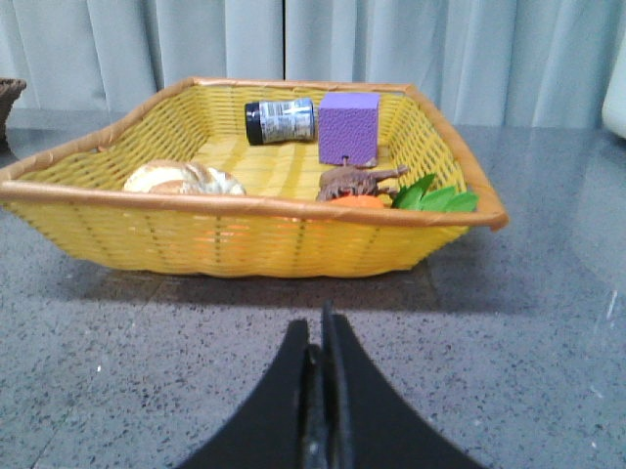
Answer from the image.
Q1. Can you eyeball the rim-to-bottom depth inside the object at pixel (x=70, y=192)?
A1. approximately 69 millimeters

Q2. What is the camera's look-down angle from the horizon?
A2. approximately 26 deg

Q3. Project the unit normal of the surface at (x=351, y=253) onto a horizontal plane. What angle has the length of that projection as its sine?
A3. approximately 60 deg

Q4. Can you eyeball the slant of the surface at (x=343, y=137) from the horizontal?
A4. approximately 86 deg

